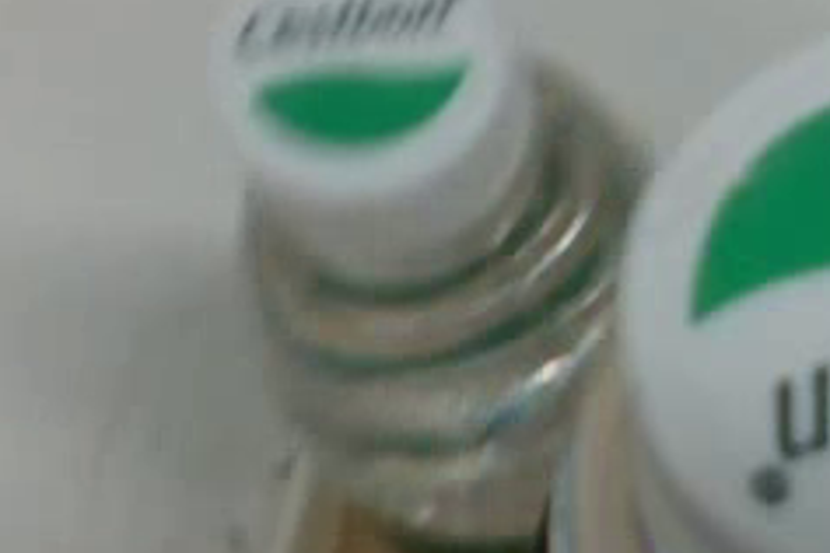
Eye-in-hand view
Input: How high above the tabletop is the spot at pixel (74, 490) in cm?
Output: 0.0
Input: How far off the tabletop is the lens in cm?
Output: 38.8
